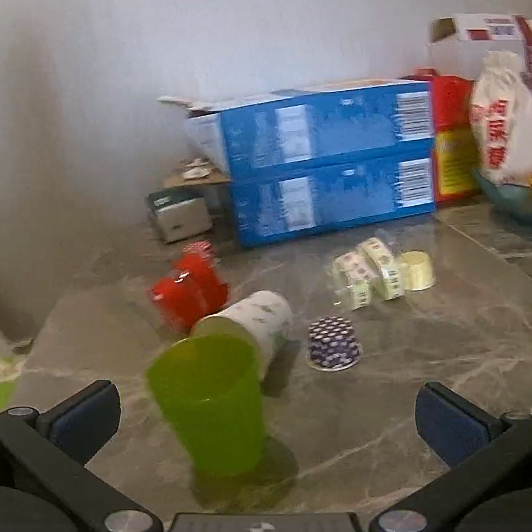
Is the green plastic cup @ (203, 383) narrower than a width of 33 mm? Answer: No
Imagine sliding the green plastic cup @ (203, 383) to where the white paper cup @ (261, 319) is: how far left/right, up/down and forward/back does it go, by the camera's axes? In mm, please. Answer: right 40, up 38, forward 73
